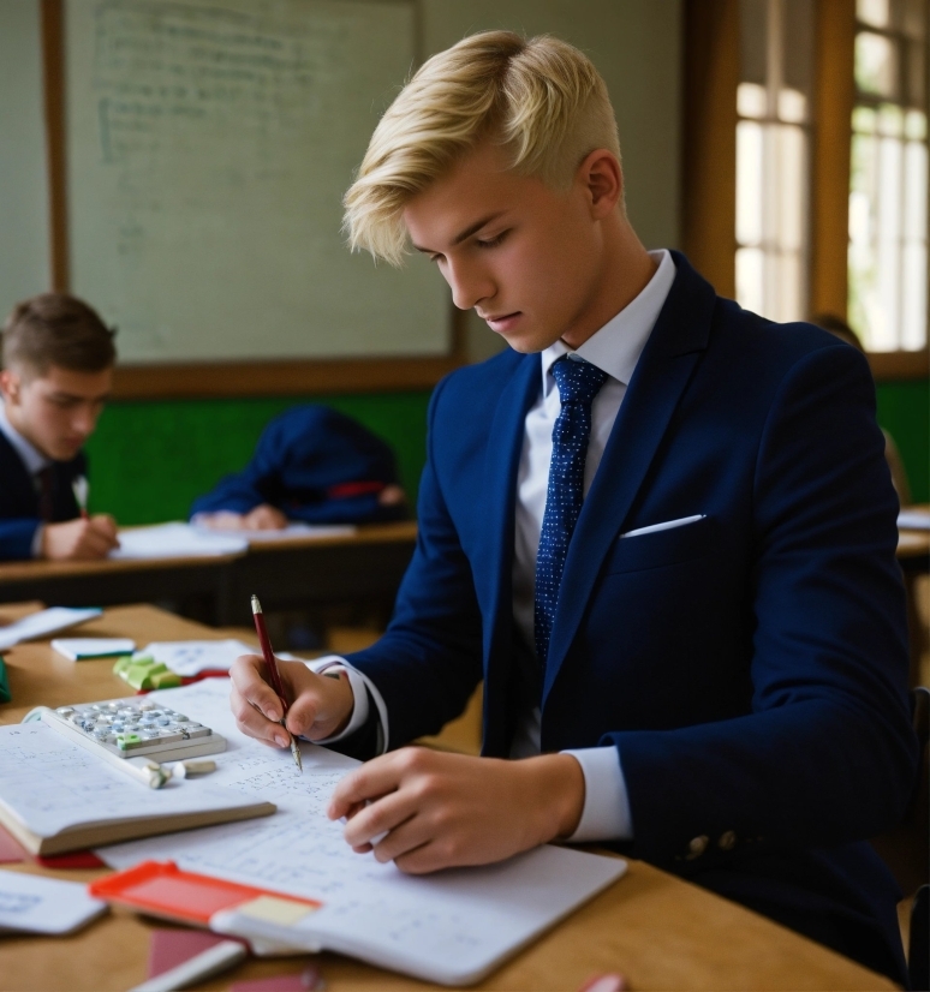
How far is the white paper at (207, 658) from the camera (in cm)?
160.6
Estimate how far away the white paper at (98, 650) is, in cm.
164.9
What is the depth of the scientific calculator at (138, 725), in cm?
112.6
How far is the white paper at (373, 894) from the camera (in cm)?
83.3
